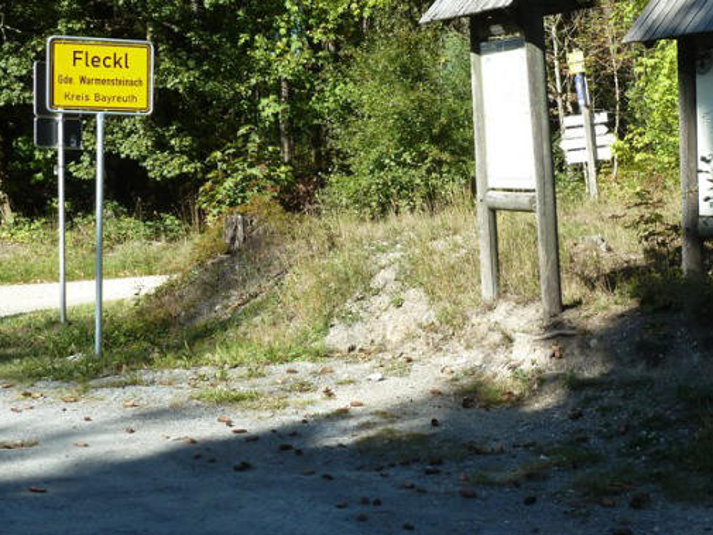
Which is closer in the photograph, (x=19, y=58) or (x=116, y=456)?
(x=116, y=456)

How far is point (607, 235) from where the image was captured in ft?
38.8

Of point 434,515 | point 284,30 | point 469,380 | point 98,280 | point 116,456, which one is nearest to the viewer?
point 434,515

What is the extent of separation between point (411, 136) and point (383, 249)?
33.7 ft

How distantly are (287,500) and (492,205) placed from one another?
446 cm

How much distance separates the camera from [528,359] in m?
9.24

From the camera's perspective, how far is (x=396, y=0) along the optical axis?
29.3 m

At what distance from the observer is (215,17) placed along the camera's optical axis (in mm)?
28769

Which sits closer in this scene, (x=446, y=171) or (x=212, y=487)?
(x=212, y=487)

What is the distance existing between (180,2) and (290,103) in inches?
137

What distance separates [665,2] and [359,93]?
1467 centimetres

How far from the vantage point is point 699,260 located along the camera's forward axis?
9072 millimetres

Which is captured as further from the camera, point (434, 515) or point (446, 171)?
point (446, 171)

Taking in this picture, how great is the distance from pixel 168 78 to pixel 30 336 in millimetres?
14338

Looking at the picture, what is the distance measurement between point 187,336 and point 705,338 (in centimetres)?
596

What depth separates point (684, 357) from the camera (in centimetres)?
828

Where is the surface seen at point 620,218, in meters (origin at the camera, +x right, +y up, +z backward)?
(2.88, 0.54, -12.49)

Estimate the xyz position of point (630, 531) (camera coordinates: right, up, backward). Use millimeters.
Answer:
(1357, -1308, -5734)

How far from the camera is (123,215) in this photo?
96.0 feet

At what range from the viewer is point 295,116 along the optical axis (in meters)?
28.3

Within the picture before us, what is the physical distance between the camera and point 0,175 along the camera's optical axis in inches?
1131

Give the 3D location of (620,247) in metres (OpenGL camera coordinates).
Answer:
(2.58, 0.19, -11.22)

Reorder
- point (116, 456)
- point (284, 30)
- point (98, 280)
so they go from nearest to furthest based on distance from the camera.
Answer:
point (116, 456)
point (98, 280)
point (284, 30)
